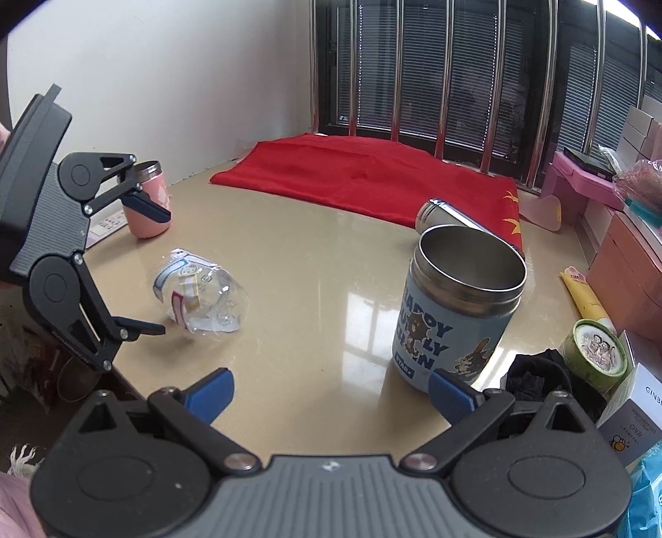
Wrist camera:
### The blue steel mug is less than 40 centimeters from camera, true?
yes

### Point to any cup, then give the depth in centimetres.
(x=199, y=298), 24.3 centimeters

### what depth is the spot at (x=307, y=65) at
Use centimetres.
80.9 centimeters

### From the camera, how far is the red cloth at (x=372, y=178)? Use centimetres.
57.8 centimeters

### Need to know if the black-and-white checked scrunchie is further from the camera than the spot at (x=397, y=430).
The camera can't see the black-and-white checked scrunchie from here.

